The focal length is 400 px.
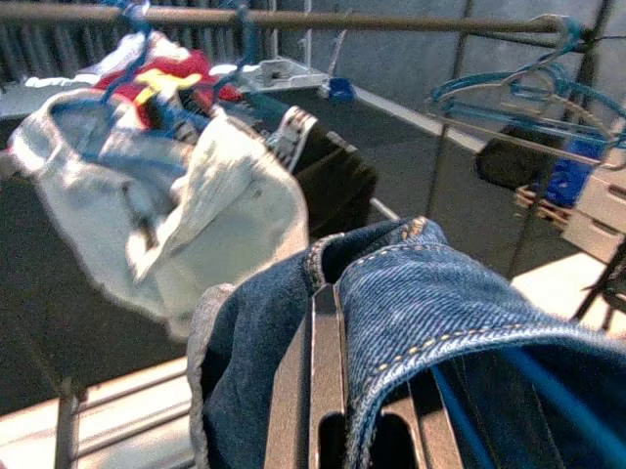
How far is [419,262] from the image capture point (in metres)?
0.09

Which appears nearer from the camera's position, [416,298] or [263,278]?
[416,298]

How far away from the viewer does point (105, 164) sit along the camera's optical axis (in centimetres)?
41.7

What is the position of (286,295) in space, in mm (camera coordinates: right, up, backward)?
(-9, -19, -119)

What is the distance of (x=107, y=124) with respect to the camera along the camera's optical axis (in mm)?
423

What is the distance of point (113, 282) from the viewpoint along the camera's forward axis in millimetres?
476

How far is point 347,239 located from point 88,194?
391mm

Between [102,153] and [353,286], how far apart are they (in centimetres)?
41.3

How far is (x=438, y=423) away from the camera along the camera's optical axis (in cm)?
6.1

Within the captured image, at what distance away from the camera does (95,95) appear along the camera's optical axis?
42.4 centimetres

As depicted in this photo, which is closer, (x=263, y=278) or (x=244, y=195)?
(x=263, y=278)

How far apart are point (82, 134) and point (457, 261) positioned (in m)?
0.45

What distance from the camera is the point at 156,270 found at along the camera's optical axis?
42.7 cm

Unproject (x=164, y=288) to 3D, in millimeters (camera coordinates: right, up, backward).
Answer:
(-170, -64, -446)

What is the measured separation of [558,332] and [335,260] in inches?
2.64

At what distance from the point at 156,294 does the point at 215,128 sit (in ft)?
0.70

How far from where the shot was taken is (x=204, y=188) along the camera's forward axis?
368 mm

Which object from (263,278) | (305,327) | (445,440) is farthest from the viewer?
(263,278)

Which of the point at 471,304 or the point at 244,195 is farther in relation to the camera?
the point at 244,195

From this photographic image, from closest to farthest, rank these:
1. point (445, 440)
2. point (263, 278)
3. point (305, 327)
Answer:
point (445, 440) < point (305, 327) < point (263, 278)

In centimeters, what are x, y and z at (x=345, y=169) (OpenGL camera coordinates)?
(3.2, 6.7, -42.2)

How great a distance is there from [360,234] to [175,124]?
0.35 meters

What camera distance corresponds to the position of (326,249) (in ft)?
0.40
